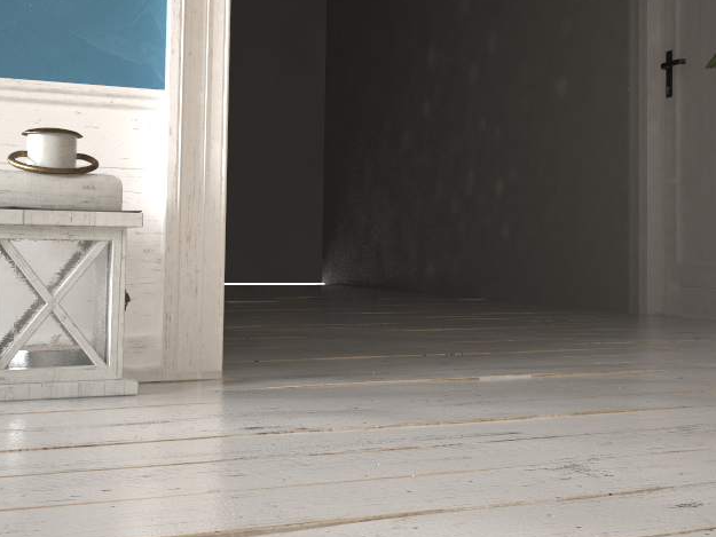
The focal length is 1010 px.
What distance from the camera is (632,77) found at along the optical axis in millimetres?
4465

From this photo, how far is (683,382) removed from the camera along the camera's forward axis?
79.6 inches

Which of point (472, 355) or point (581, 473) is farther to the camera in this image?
point (472, 355)

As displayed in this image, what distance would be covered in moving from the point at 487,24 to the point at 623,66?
1437 mm

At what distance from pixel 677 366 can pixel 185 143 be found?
1.22 m

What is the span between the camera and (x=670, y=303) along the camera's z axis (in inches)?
172

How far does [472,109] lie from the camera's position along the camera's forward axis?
5957 mm

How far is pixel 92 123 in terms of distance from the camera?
7.02ft

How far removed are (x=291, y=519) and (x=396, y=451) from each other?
1.17ft

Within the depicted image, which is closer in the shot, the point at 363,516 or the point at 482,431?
the point at 363,516

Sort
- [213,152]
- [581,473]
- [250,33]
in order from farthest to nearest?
[250,33] → [213,152] → [581,473]

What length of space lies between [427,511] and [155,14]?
149 centimetres

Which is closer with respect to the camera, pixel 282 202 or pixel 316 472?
pixel 316 472

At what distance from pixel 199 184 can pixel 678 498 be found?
137 cm

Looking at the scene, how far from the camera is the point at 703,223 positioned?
4189 mm

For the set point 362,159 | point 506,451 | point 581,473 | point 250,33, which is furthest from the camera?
point 250,33

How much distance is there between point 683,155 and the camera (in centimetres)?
431

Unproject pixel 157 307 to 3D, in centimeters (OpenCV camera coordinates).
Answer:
(-42, 8, 219)

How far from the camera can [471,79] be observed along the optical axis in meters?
5.97

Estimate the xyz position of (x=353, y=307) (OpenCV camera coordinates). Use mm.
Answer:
(-19, 181, 4813)

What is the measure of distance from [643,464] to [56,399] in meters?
1.03

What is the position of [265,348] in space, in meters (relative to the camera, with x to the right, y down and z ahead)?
(-0.24, 0.21, 2.74)

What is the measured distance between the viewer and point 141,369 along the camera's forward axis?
85.0 inches
